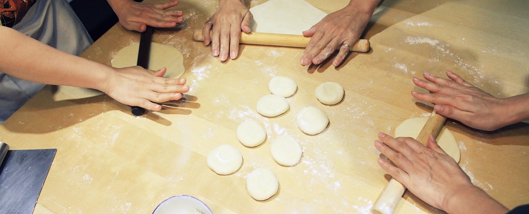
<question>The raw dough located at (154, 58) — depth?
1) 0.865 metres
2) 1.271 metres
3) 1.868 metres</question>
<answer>1)</answer>
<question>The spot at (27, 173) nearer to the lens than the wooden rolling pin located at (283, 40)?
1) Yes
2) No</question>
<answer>1)</answer>
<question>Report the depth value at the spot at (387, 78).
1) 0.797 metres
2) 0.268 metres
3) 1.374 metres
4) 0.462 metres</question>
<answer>1)</answer>
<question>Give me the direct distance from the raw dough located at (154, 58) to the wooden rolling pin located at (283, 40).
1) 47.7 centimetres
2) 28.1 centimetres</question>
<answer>2)</answer>
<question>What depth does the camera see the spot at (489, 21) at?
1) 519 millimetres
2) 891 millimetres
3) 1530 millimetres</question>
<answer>2)</answer>
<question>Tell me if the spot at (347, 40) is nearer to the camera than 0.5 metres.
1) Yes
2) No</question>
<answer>2)</answer>
